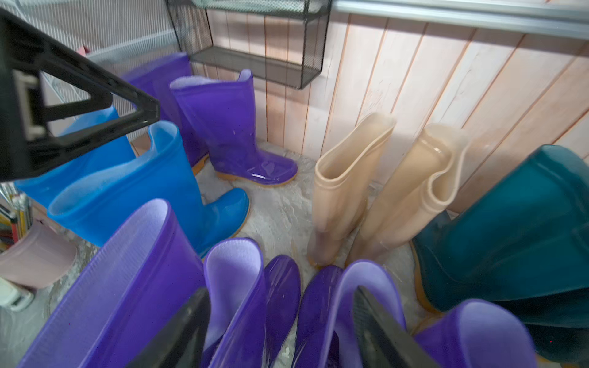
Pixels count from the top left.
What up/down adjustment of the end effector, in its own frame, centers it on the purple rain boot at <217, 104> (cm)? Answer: 3.3 centimeters up
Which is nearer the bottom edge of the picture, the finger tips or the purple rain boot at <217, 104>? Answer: the finger tips
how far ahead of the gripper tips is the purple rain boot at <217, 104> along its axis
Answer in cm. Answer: about 37.4 centimeters
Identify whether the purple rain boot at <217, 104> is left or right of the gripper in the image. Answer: left
